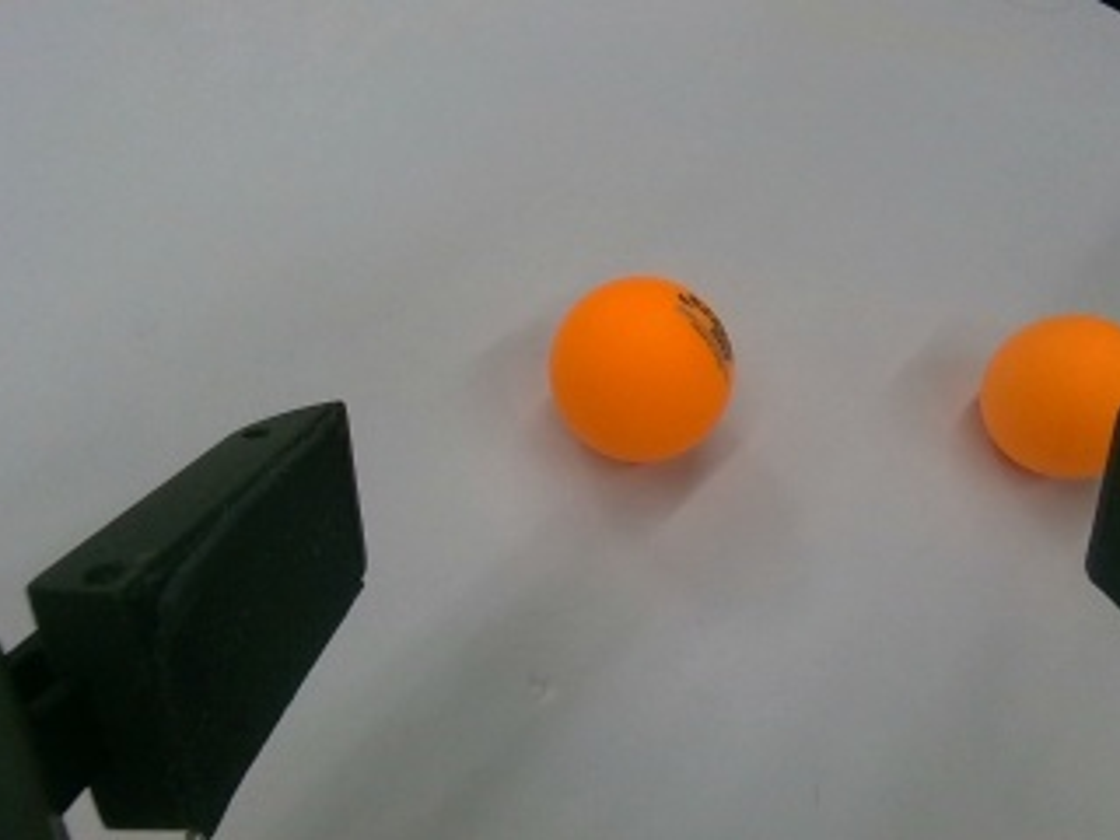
need width of the orange ball at (642, 344)
(in mm) Tell me briefly.
Looks like 37 millimetres.
Could you estimate how far the orange ball at (642, 344) is from the camera? (in mm) Tell me briefly.
Looks like 152 millimetres.
